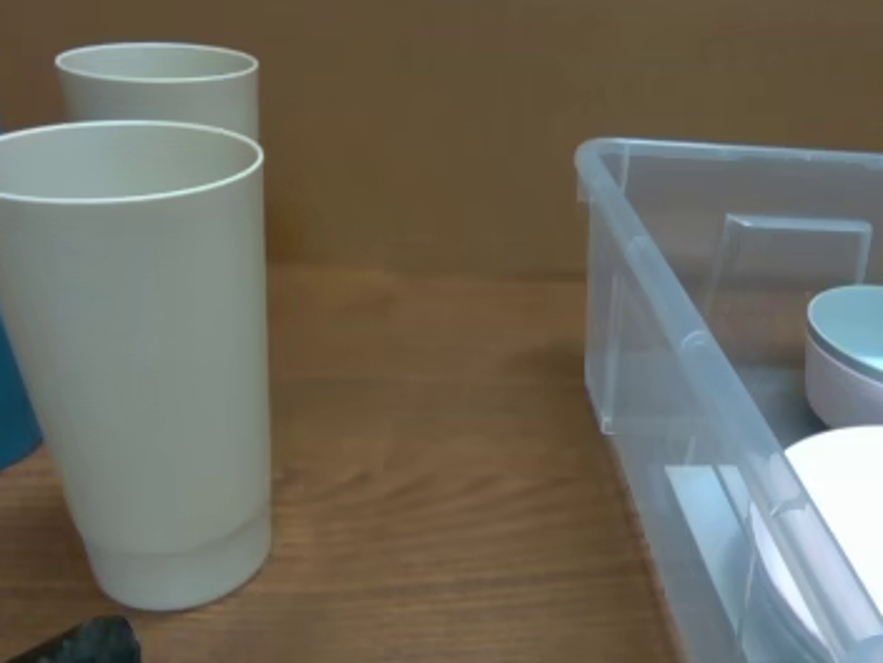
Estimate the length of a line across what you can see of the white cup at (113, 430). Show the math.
True size ≈ 17.6 cm
Opposite edges: (105, 124), (118, 601)
Size in the image = √((118 - 105)² + (601 - 124)²) = 477 px
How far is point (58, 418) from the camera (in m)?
0.26
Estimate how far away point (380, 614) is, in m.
0.32
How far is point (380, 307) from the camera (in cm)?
55.3
